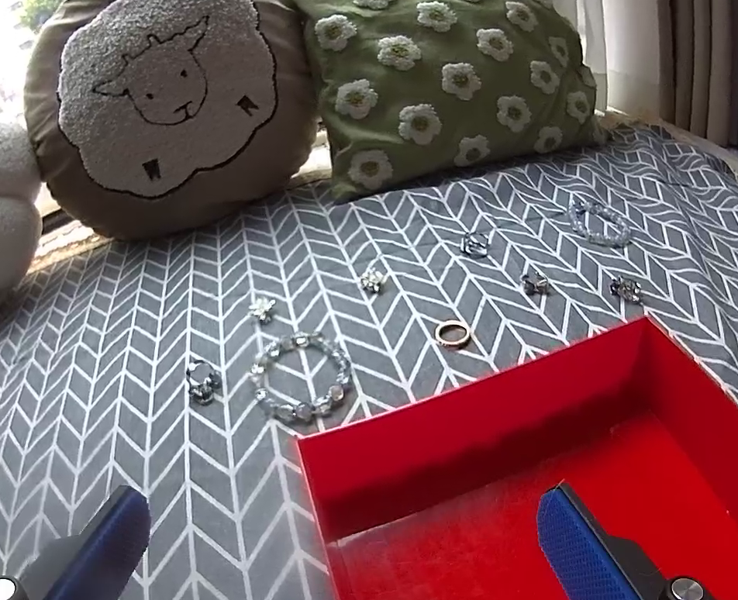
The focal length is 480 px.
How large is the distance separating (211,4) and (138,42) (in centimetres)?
8.5

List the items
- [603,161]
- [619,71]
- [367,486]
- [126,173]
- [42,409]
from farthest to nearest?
[619,71], [603,161], [126,173], [42,409], [367,486]

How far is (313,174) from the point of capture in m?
0.573

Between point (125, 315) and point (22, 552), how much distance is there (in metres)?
0.234

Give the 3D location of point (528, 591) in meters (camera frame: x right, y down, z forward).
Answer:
(0.073, 0.125, 0.173)

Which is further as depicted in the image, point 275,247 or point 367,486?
point 275,247

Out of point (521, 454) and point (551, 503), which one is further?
point (521, 454)

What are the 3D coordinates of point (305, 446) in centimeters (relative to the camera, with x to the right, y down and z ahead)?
(-2.7, 6.2, 19.6)

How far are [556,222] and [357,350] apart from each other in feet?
0.786

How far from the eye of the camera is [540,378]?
0.734 feet

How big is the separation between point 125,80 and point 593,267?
47.4 centimetres

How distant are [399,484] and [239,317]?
0.642 feet

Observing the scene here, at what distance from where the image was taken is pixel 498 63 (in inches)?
19.17

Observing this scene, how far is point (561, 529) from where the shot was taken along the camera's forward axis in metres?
0.096

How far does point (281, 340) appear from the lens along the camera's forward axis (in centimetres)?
32.4

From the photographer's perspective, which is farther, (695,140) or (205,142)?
(695,140)

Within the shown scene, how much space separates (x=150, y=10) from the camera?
39.6cm

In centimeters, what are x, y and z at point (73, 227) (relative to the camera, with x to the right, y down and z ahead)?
(-42.0, -11.6, 58.6)

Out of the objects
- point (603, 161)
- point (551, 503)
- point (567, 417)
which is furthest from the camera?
point (603, 161)

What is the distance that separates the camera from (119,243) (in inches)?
20.38

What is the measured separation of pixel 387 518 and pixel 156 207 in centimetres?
40.9

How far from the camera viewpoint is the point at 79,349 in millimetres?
358

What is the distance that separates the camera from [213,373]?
1.028 feet
